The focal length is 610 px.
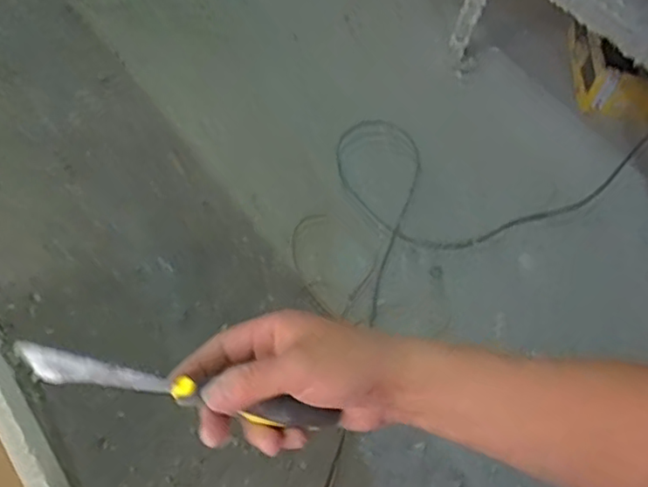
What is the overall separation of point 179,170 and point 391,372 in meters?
1.535

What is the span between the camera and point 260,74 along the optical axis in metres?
2.227

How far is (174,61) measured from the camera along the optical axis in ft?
6.806

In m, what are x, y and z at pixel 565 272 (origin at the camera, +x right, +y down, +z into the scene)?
(0.748, 0.089, 1.865)

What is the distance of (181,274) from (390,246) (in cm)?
58.3

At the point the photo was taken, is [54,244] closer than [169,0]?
Yes

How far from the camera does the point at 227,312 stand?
153.7 centimetres

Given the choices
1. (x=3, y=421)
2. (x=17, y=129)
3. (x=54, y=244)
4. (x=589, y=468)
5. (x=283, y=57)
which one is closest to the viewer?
(x=589, y=468)

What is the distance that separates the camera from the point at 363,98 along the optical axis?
229.5 cm

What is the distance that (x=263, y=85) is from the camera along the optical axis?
2.232 metres

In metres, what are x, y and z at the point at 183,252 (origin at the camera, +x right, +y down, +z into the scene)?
(-0.379, 0.024, 1.644)

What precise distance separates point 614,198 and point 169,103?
148.0 cm

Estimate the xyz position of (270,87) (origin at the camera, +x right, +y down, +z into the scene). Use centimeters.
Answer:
(-19.8, -57.3, 223.7)

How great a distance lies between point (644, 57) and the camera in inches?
68.36

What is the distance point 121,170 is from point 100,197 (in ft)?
0.370

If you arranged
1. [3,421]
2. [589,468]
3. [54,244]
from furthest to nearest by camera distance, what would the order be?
[54,244] > [3,421] > [589,468]

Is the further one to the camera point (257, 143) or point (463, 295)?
point (257, 143)

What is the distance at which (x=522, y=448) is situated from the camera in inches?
15.28

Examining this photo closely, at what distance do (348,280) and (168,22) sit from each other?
117.8 centimetres

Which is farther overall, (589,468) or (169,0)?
(169,0)

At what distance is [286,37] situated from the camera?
2.226 metres

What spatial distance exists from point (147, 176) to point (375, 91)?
0.955 m

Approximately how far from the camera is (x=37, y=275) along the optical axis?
158.6 centimetres
